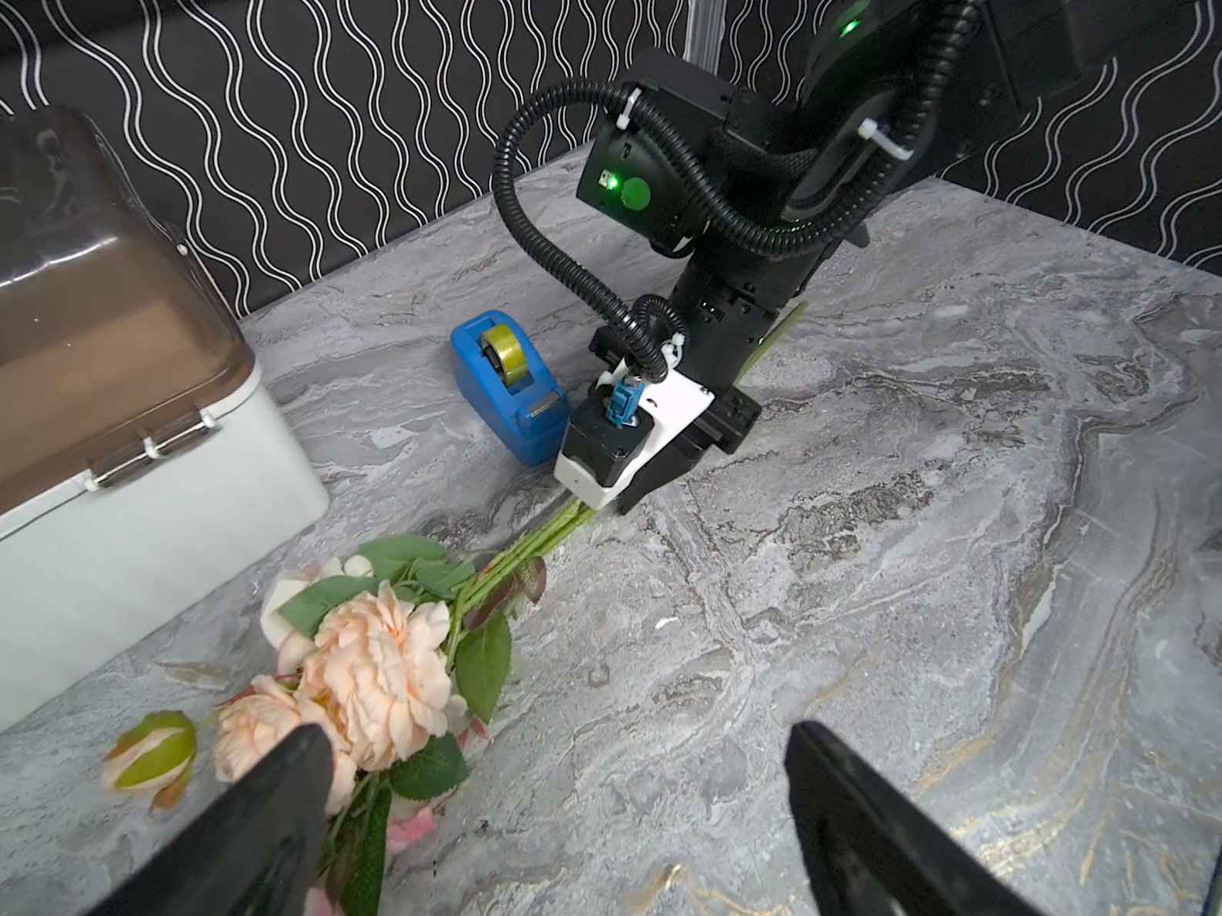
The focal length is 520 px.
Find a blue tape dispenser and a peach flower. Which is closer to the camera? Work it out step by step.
Blue tape dispenser: pixel (509, 388), depth ≈ 37.6 cm
Peach flower: pixel (376, 674), depth ≈ 21.4 cm
Compare the depths: 21.4 < 37.6
Closer to the camera: peach flower
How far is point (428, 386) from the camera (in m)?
0.428
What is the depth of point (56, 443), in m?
0.229
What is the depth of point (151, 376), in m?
0.239
